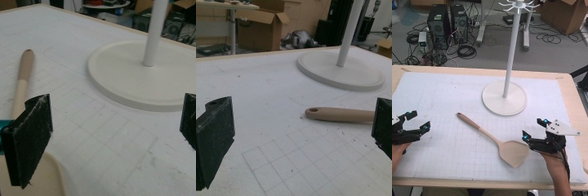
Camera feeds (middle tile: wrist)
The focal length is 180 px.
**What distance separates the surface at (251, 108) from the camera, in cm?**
Looks like 25.3 cm.

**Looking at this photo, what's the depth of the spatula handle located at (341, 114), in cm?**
Looks like 25.2 cm.

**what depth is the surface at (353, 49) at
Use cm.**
65.5 cm or so.

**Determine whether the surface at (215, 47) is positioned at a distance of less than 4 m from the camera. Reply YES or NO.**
YES

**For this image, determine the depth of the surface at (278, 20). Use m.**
About 2.193 m.

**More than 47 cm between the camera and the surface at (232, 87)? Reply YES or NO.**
NO

